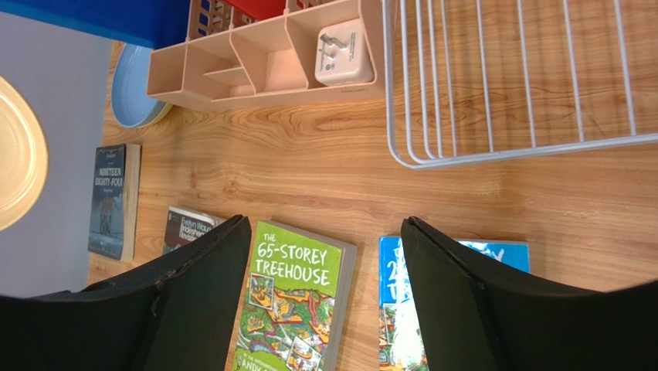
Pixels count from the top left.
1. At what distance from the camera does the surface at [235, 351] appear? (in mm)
About 439 mm from the camera.
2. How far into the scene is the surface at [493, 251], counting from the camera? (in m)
Roughly 0.272 m from the viewpoint.
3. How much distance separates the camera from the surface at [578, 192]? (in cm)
26.7 cm.
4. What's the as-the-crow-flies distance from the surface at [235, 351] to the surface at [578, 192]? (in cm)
About 42.6 cm apart.
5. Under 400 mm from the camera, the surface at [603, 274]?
Yes.
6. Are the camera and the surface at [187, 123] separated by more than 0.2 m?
Yes.
